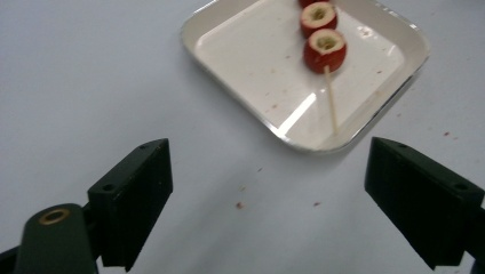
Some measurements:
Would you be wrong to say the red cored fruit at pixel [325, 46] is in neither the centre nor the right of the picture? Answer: yes
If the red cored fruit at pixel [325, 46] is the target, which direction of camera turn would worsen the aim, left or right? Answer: left
